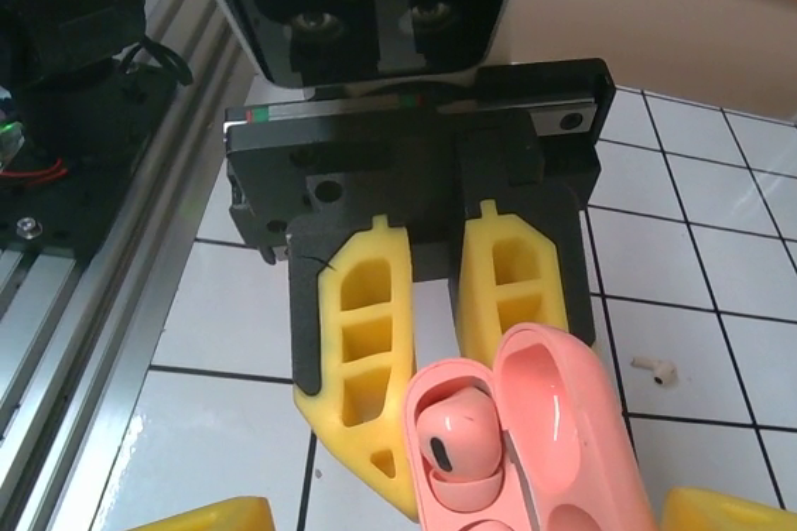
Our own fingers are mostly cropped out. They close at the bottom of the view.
gripper advance to level with the dull grey metal rail at x=85, y=325 (cm) ... 22.3
the dull grey metal rail at x=85, y=325 lateral side vs the fingertips ... left
